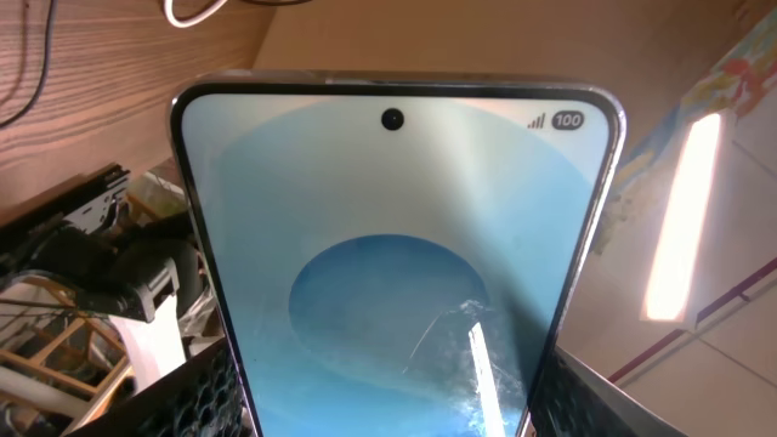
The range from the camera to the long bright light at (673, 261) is 1.98 metres.
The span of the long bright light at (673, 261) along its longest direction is 1.11 metres.
